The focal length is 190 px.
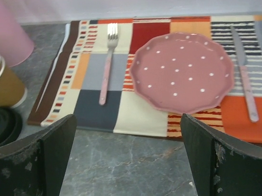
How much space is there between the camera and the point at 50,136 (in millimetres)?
104

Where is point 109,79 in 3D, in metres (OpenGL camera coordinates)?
(-0.045, 0.040, -0.398)

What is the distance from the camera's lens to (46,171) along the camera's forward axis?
100 millimetres

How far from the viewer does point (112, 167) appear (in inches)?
12.24

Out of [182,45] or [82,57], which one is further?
[82,57]

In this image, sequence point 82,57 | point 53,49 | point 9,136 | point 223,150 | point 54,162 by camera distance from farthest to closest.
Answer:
point 53,49, point 82,57, point 9,136, point 54,162, point 223,150

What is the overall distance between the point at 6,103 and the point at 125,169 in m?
0.280

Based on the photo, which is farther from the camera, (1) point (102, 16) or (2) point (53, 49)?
(1) point (102, 16)

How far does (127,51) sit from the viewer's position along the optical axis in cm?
42.9

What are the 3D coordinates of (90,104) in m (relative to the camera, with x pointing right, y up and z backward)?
(-0.081, -0.013, -0.374)

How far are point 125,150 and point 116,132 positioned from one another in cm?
3.4

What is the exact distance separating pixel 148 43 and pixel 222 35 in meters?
0.167

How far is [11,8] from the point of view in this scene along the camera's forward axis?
0.544m

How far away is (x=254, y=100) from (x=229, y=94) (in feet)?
0.135

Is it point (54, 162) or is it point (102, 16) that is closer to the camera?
point (54, 162)

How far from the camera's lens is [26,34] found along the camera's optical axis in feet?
1.536

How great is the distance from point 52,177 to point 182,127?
97 mm

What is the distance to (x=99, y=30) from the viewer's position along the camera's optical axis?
47.4cm

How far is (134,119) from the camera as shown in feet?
1.127

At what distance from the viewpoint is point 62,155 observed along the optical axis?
12.1 cm

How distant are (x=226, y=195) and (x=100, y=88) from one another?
0.332 meters

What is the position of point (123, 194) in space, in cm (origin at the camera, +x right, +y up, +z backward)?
(-1.2, -14.9, -28.9)

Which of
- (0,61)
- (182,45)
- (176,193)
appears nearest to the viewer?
(176,193)
